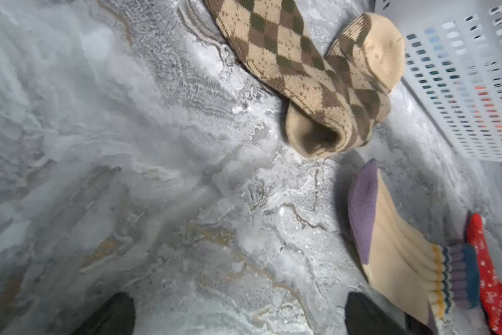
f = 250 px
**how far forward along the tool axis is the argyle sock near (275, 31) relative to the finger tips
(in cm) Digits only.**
12.2

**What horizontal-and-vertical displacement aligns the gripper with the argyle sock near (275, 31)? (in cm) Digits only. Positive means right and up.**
2.2, 8.8

